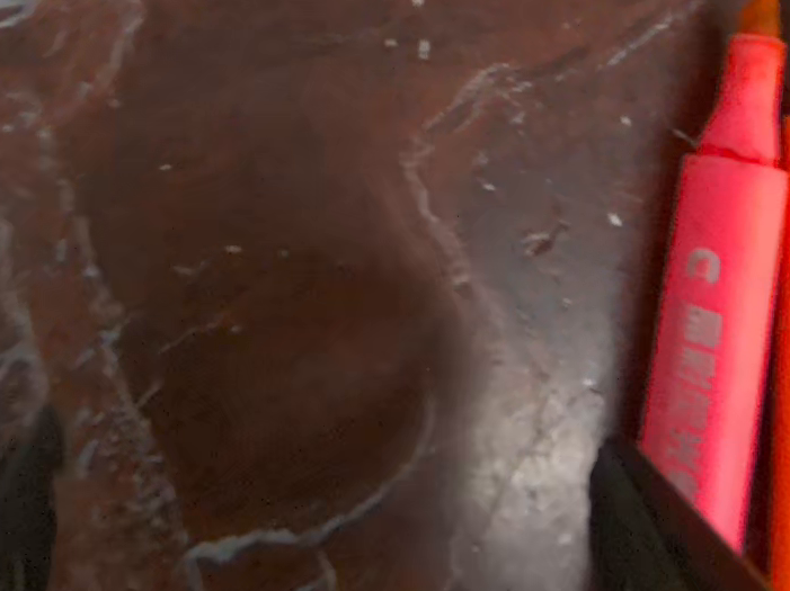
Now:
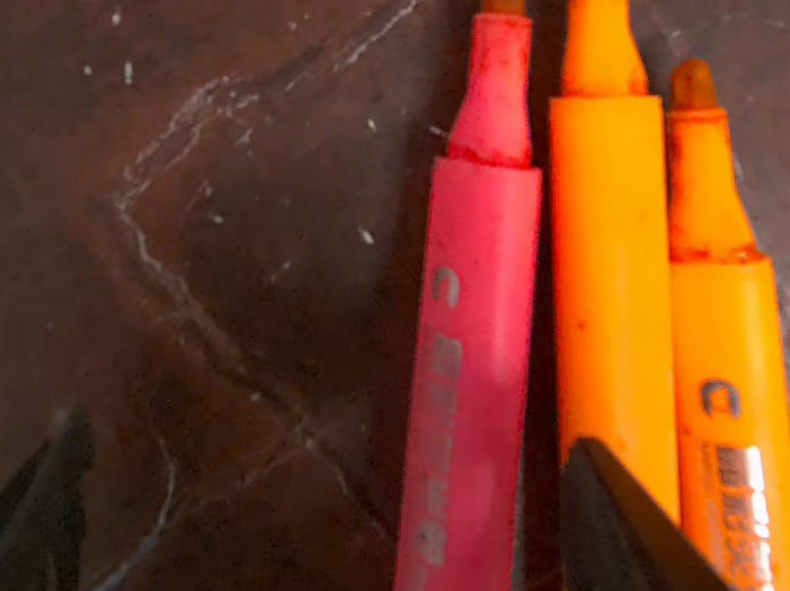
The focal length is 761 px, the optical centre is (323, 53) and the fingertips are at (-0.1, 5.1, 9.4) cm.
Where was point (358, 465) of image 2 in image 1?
[595, 420]
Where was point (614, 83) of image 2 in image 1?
out of view
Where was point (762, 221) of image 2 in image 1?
out of view
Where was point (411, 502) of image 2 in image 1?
[655, 455]
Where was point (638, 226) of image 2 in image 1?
out of view
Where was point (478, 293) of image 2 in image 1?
[736, 272]
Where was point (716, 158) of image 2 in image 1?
out of view
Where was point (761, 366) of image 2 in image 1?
out of view
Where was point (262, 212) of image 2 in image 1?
[527, 186]
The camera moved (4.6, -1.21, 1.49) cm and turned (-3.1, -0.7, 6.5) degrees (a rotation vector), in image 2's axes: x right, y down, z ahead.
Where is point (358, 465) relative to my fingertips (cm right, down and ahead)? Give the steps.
In image 1: (595, 420)
Lens distortion: small
Corrected for the turn = (595, 420) rotated by (3.1, 0.7, -6.5) degrees = (636, 339)
Shift in x = 636 - 358 = 278 px
Pixels from centre = 636 - 323 = 313 px
Depth = (focal length * move right - pixels from centre * move ahead) / shift = (761 * 4.6 - 313 * 1.49) / 278 = (3500.6 - 466.37) / 278 = 3034.23 / 278 = 10.9 cm
Right of the camera: about 0.5 cm
Down from the camera: about 5.5 cm
Offset = (right, down, depth) - fingertips = (0.5, 5.5, 10.9) - (-0.1, 5.1, 9.4) = (0.6, 0.4, 1.5) cm
If I closed now, would that point be between the fingertips? maybe
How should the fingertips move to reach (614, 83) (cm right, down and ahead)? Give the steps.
In image 1: out of view, so can't triangulate
Estimated depth: about 10.6 cm
Right of the camera = (x - centre x) * depth / focal length = (614 - 323) * 10.6 / 761 = 4.1 cm
Down from the camera = (y - centre y) * depth / focal length = (83 - 53) * 10.6 / 761 = 0.4 cm
Offset = (right, down, depth) - fingertips = (4.1, 0.4, 10.6) - (-0.1, 5.1, 9.4) = (4.2, -4.7, 1.2) cm
If I closed now, would that point be between the fingertips? no
